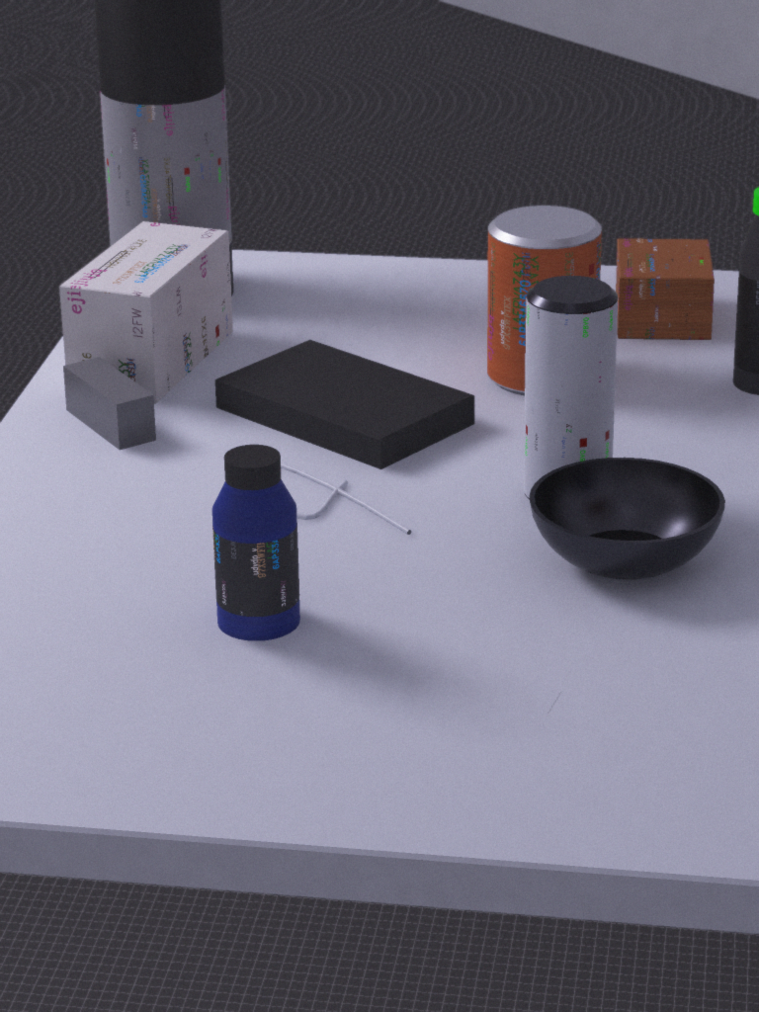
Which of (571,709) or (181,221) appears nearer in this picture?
(571,709)

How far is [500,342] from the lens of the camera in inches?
62.71

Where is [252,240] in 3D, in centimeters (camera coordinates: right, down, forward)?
(-23.3, -48.8, 445.2)

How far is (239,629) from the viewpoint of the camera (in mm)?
1310

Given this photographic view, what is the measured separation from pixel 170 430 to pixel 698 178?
130.64 inches

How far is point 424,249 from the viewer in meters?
4.398

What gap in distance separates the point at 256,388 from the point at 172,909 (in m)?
1.151

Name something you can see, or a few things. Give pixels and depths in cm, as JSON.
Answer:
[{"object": "bowl", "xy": [627, 515], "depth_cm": 141.9}, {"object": "box", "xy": [664, 289], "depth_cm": 166.8}]

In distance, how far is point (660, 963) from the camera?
2493 millimetres

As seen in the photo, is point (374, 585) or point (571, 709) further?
point (374, 585)

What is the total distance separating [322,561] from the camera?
1393mm

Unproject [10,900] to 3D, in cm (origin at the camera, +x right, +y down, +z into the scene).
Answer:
(-39.7, 42.5, 260.7)

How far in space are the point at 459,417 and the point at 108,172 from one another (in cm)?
35.0

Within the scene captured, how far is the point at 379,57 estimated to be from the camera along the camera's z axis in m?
5.531

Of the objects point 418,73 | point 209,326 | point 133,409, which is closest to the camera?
point 133,409

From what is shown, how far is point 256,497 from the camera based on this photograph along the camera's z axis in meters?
1.280

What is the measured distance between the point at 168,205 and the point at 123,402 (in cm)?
23.4

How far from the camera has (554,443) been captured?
1422mm
